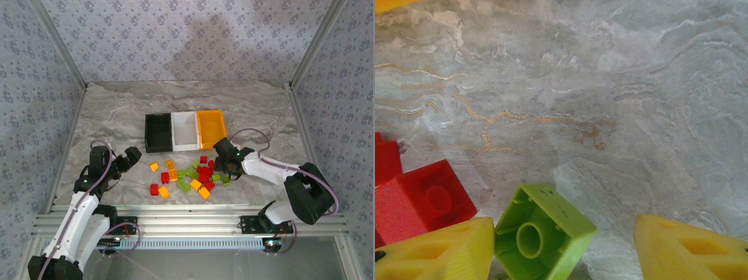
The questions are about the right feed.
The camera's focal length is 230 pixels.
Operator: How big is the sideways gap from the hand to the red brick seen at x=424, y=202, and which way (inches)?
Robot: 2.2 inches to the left
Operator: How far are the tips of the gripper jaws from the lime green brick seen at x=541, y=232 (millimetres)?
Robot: 12 millimetres
